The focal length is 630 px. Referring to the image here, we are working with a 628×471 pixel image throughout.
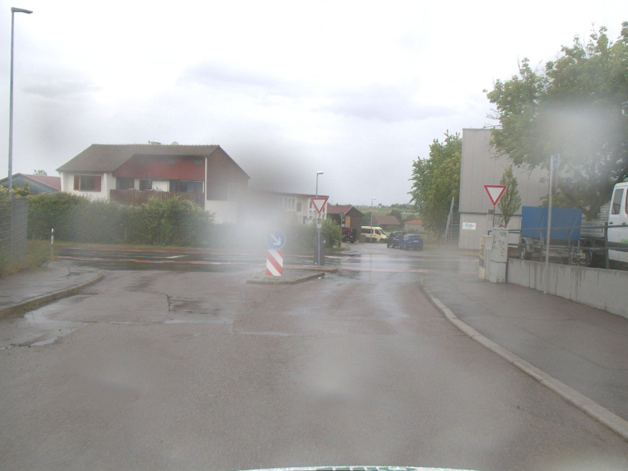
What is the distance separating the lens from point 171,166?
2312 inches

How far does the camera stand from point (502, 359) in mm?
7864

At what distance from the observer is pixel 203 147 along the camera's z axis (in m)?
57.4

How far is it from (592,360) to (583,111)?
14.8 meters

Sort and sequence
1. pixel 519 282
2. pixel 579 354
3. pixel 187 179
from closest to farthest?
pixel 579 354 → pixel 519 282 → pixel 187 179

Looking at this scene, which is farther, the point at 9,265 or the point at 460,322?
the point at 9,265

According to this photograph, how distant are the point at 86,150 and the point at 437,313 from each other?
5557 centimetres

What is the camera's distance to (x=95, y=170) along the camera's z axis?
5701cm

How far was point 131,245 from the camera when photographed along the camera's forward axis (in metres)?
47.3

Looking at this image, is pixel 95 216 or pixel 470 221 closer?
pixel 95 216

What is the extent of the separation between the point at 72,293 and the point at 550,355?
35.8 ft

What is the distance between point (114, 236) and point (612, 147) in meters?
37.2

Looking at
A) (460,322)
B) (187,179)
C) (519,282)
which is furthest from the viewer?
(187,179)

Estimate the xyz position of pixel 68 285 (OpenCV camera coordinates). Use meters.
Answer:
(-5.92, 1.16, 15.50)

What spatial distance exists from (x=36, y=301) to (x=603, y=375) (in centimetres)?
1001

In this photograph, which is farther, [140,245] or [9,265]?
[140,245]

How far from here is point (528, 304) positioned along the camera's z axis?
12896 millimetres

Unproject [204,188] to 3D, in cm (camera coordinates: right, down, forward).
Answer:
(-995, -407, 5786)

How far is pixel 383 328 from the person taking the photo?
1026 centimetres

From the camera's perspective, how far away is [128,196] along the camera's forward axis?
186 feet

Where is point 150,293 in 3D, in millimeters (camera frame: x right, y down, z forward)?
(-3863, 1312, 15103)

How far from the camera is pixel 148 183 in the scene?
2240 inches

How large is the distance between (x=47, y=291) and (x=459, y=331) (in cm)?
884
